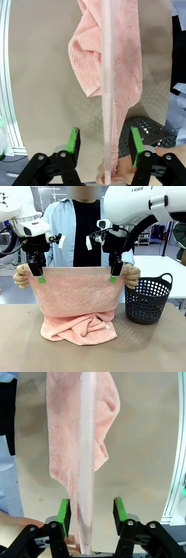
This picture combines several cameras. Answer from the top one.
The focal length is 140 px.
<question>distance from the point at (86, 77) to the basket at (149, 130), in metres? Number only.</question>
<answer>0.251</answer>
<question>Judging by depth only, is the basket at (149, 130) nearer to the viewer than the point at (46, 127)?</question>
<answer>Yes</answer>
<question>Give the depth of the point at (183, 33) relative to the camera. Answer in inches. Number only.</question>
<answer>15.9</answer>
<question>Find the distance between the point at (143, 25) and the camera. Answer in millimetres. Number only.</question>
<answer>429</answer>
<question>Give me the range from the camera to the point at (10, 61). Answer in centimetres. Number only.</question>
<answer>41.5</answer>
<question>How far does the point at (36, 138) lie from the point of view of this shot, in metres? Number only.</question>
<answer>0.493</answer>
